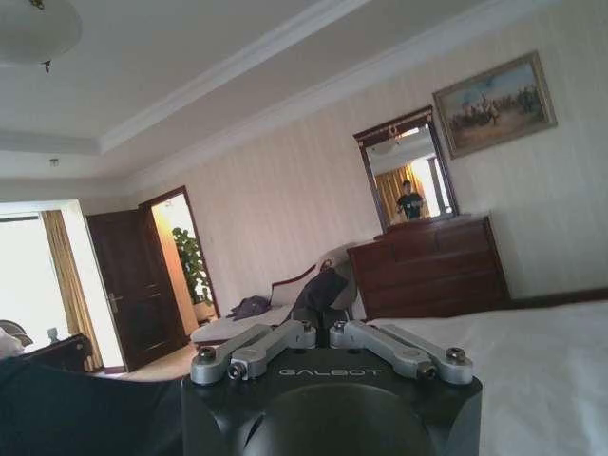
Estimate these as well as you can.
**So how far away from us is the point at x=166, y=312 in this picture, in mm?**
Approx. 5059mm

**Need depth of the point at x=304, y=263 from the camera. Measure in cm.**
Approx. 407.0cm

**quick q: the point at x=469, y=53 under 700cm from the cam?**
Yes

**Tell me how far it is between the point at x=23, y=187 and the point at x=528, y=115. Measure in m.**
Approx. 5.010m

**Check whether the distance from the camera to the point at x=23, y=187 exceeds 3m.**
Yes

